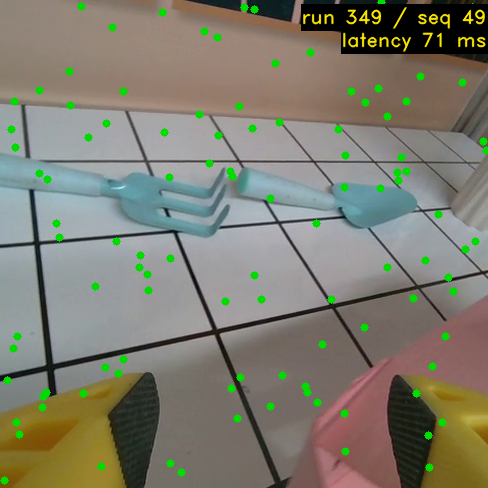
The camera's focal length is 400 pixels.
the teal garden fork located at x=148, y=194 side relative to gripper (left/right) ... left
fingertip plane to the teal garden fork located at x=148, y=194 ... 25.7 centimeters
